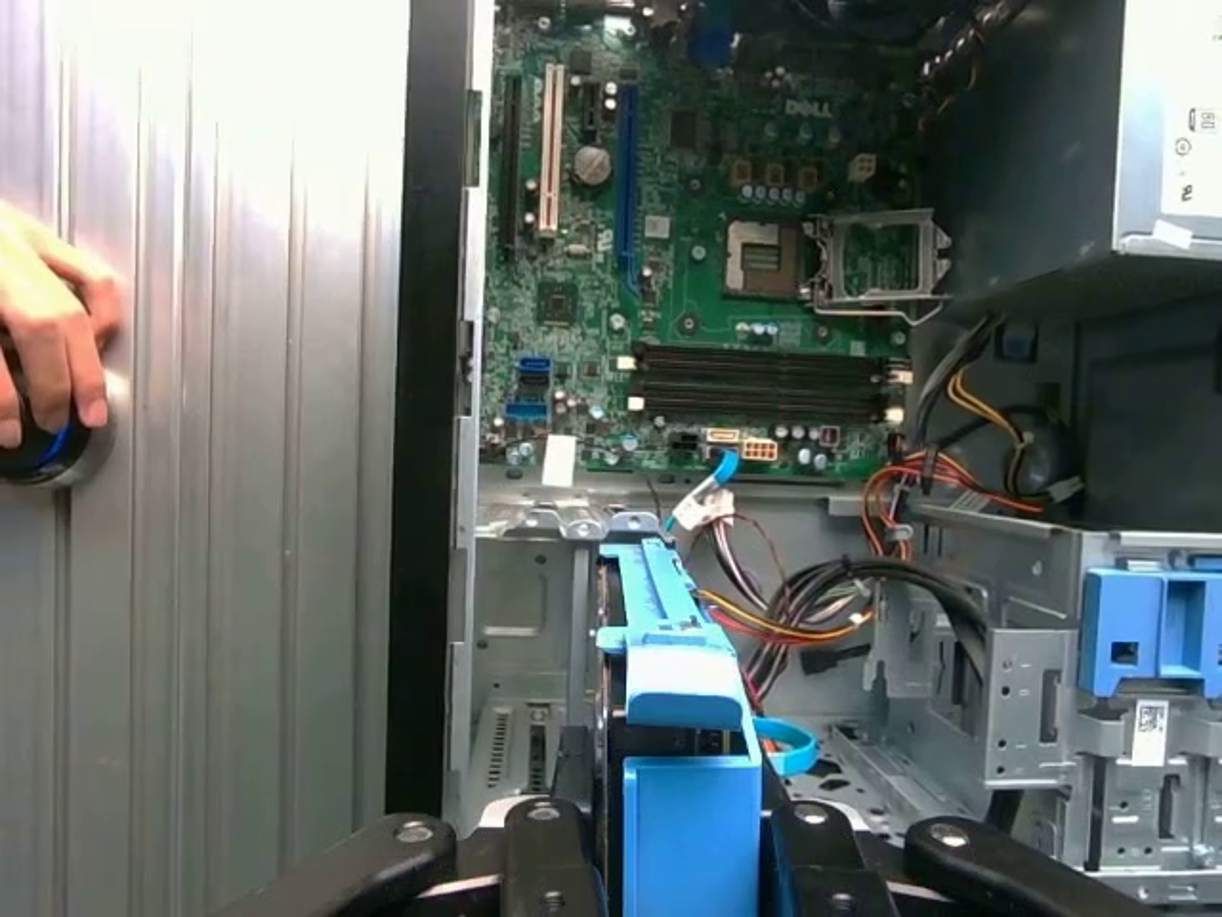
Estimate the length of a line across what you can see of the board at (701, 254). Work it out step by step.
Real span ~ 21.6 cm
Opposite edges: (691, 468), (710, 67)
Apparent span = sqrt((710 - 691)**2 + (468 - 67)**2) = 401 px
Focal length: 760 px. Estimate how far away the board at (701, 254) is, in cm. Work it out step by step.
Depth = focal length * real span / apparent span = 760 * 21.6 / 401 = 40.9 cm
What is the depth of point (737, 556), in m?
0.42
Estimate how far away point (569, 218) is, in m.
0.40
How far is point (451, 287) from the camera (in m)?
0.24
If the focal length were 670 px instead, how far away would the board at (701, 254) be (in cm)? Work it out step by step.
Depth = focal length * real span / apparent span = 670 * 21.6 / 401 = 36.1 cm
